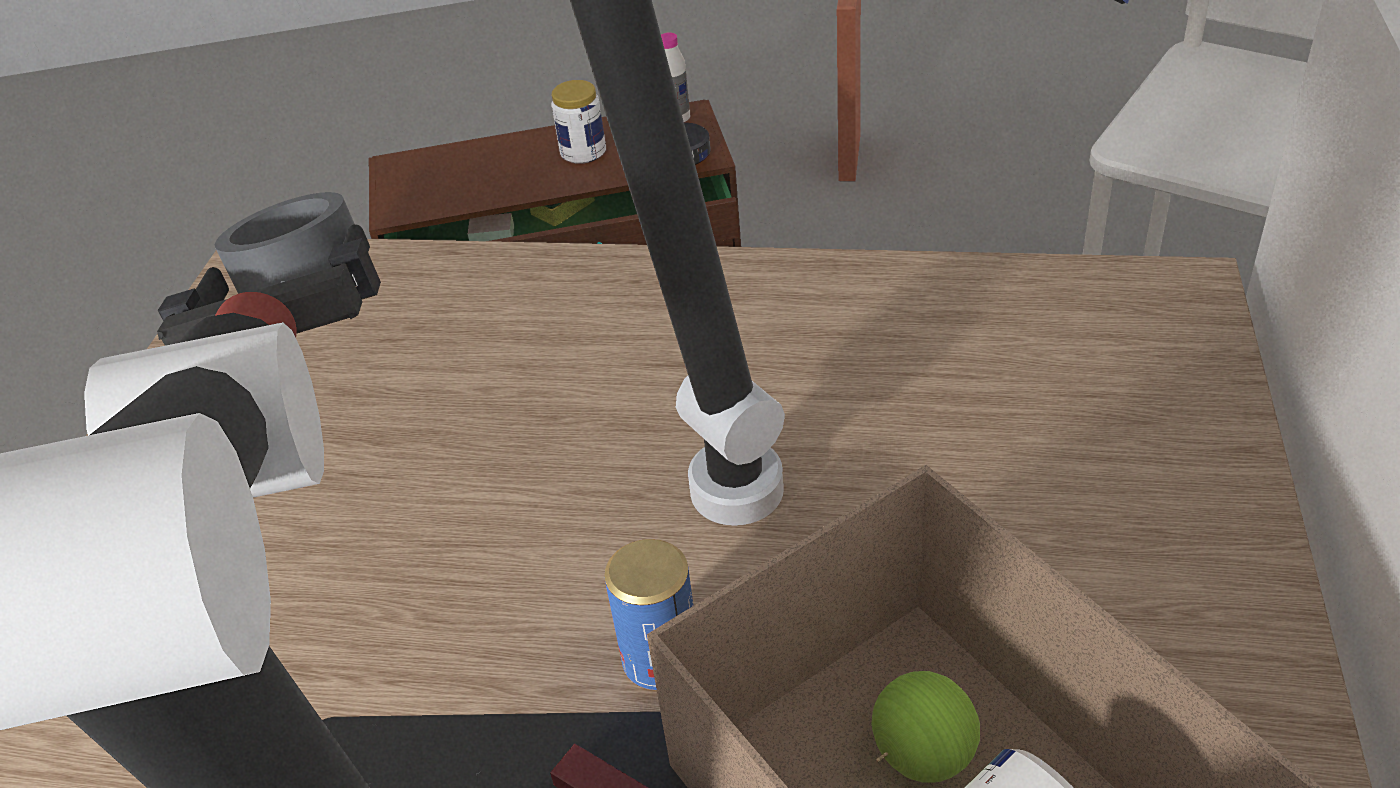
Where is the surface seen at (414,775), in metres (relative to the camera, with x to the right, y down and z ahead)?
(-0.228, 0.304, 1.022)

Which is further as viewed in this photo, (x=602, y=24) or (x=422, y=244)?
(x=422, y=244)

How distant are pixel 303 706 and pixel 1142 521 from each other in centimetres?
82.3

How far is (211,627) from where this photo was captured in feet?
1.346

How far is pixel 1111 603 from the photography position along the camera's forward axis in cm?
109.1

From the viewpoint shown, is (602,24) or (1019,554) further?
(1019,554)

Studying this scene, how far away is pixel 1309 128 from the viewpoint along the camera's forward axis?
1252 mm

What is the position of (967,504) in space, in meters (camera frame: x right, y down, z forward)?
(0.200, 0.083, 0.960)

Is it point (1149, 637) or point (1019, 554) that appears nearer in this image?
point (1019, 554)

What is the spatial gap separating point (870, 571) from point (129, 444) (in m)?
0.691

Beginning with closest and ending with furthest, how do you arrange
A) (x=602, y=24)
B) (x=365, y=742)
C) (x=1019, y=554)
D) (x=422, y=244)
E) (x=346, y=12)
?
1. (x=602, y=24)
2. (x=1019, y=554)
3. (x=365, y=742)
4. (x=422, y=244)
5. (x=346, y=12)

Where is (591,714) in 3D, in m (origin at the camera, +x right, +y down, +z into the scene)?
(-0.089, 0.263, 1.051)

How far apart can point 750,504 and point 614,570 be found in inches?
8.01

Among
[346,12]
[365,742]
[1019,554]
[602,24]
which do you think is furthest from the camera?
[346,12]

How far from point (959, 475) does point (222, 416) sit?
2.540ft

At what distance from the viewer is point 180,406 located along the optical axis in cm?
57.9

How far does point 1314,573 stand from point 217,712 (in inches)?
36.84

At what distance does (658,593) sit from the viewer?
983 millimetres

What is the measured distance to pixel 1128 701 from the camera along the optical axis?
0.895m

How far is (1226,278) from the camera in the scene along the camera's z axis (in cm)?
139.5

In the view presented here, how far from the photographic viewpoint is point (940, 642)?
1.072 meters

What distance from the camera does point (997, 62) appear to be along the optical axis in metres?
3.059

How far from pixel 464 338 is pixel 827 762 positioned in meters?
0.660
